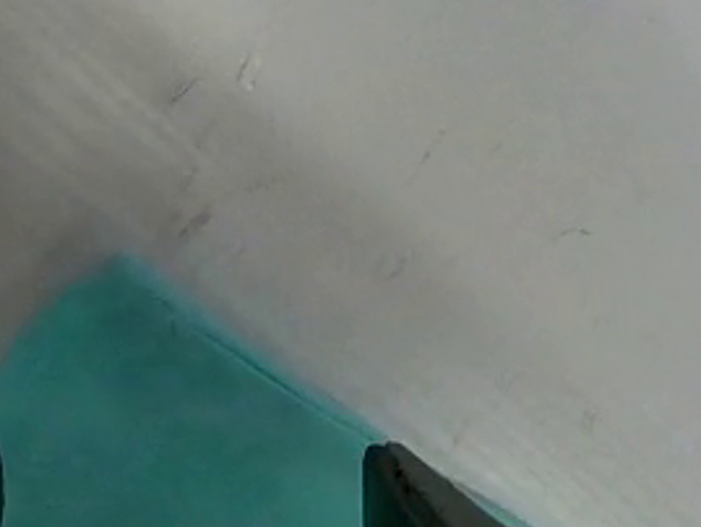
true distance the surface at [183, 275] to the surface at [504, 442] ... 7.5 cm
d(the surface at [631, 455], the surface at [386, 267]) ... 7.1 cm
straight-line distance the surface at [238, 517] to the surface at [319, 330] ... 3.9 cm
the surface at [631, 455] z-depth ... 22.2 cm
